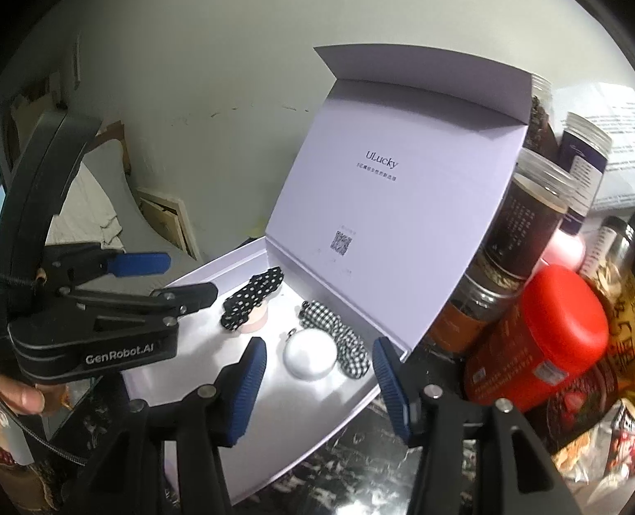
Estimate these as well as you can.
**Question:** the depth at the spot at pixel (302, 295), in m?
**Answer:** 0.308 metres

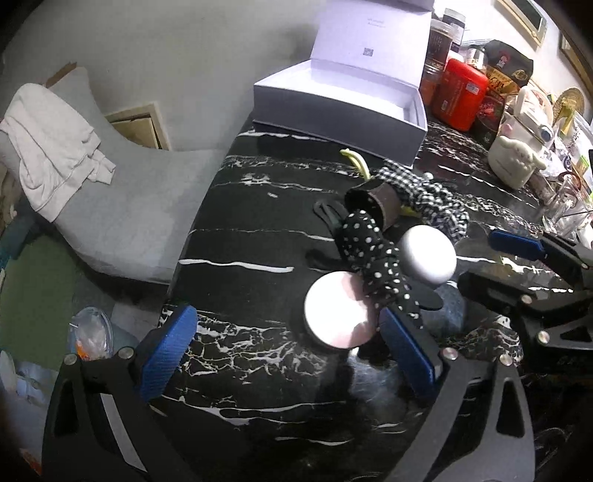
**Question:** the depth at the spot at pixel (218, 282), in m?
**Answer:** 0.162 metres

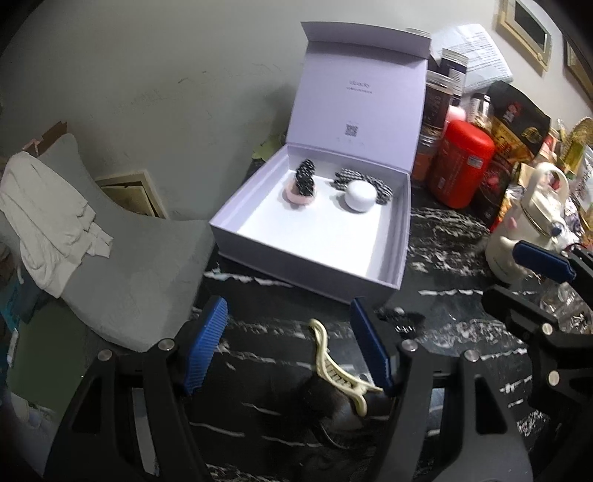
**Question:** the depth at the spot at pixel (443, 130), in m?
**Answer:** 0.316 metres

